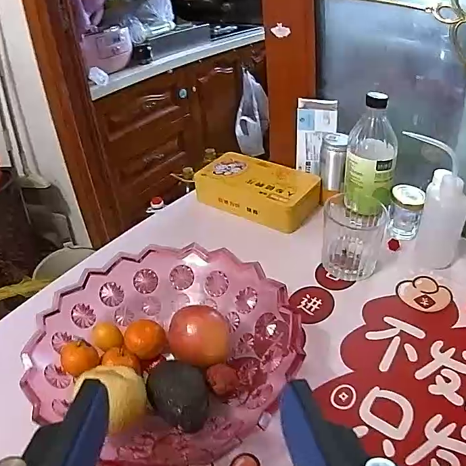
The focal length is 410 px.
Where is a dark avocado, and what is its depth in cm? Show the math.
Position in the image: (179, 393)
Edges: (148, 379), (208, 408)
Span in pixels = √((208 − 148)² + (408 − 379)²) = 67 px
Physical span ≈ 6.1 cm
Depth = focal length × physical span ÷ span in pixels = 410 × 6.1 ÷ 67 = 37.3 cm
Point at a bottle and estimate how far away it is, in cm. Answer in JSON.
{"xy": [370, 143], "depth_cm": 50.4}
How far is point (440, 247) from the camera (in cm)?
48.1
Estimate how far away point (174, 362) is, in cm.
38.1
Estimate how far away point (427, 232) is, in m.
0.49
